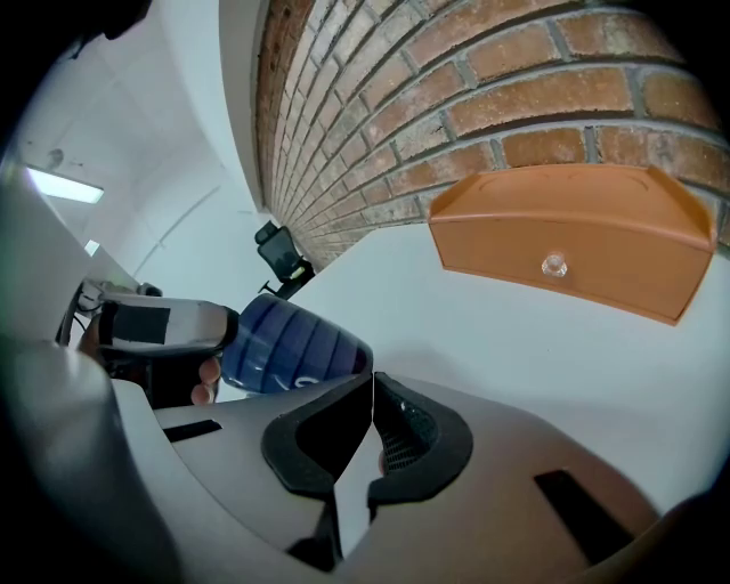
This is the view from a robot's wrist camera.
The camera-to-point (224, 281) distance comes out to 2067 mm.
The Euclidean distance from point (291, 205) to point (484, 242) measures 1261 mm.
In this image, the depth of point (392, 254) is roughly 314 mm.
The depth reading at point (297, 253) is 1837 mm.
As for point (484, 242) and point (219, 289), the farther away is point (219, 289).
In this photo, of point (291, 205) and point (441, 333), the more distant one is point (291, 205).
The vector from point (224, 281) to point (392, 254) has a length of 2807 mm.
